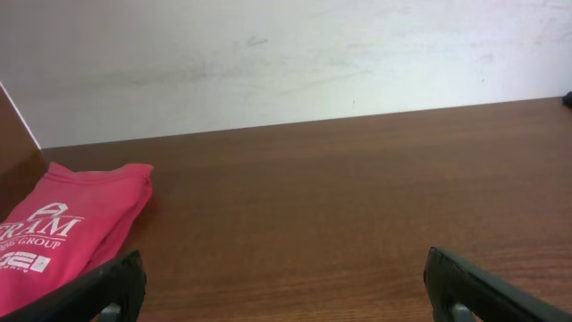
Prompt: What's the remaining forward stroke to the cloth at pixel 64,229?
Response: 6.8in.

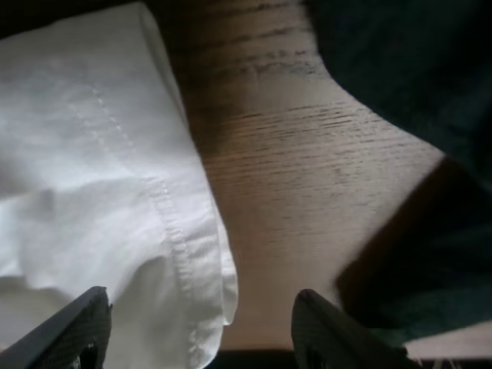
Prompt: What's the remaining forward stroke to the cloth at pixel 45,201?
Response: 0.8in.

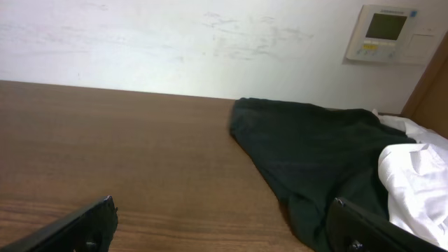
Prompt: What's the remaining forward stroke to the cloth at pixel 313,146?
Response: 12.3in.

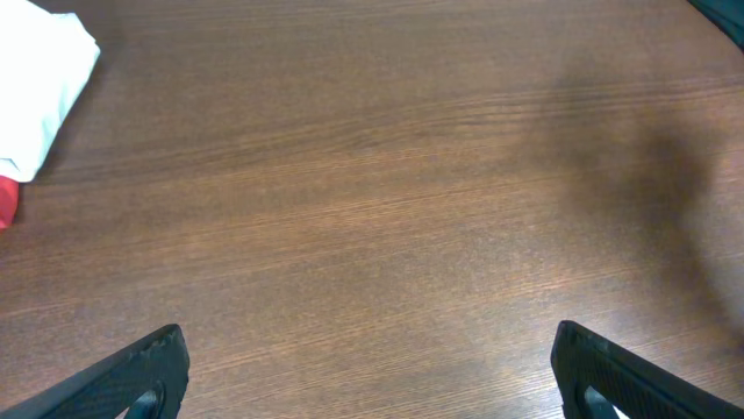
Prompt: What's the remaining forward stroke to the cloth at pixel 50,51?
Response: 11.3in.

